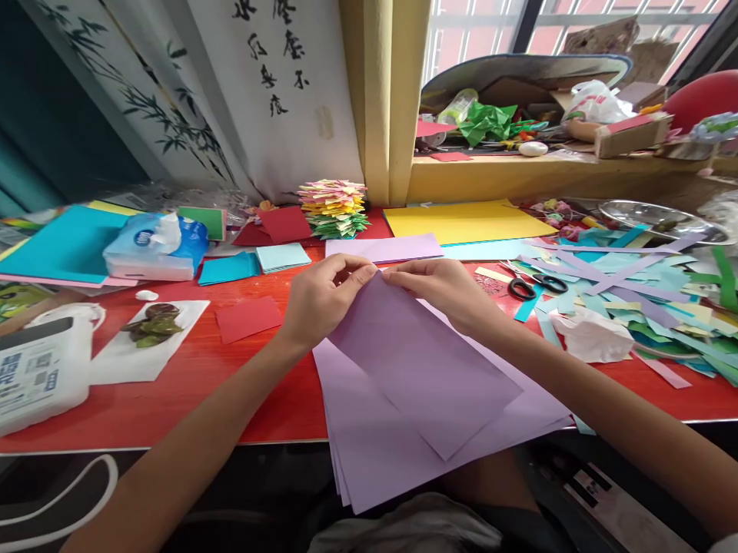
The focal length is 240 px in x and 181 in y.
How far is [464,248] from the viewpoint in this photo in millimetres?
436

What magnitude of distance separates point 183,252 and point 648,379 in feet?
2.039

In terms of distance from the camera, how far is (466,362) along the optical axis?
0.230 meters

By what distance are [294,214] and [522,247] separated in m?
0.424

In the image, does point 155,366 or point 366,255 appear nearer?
point 155,366

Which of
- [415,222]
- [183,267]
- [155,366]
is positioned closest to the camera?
[155,366]

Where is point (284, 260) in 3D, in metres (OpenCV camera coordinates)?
(-0.144, -0.036, 0.433)

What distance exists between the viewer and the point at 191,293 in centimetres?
38.9

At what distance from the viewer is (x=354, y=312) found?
0.242 meters

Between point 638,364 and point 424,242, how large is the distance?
35.3 cm

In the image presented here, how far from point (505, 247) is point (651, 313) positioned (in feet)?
0.745

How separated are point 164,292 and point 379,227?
39.8 centimetres

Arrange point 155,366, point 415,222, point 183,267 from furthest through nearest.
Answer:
1. point 415,222
2. point 183,267
3. point 155,366

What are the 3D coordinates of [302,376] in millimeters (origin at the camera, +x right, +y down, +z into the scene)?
(-70, 142, 262)

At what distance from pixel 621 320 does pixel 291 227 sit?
1.732ft

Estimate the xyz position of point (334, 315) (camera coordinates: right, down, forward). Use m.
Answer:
(-0.028, 0.044, 0.204)

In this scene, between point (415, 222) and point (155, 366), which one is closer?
point (155, 366)

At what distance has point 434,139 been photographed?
58.0 centimetres

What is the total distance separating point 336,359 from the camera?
0.855 ft

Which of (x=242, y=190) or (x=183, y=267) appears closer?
(x=183, y=267)

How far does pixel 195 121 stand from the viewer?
46.5 cm

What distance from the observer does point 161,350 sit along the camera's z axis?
30.7 cm

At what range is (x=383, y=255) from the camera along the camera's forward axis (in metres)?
0.424
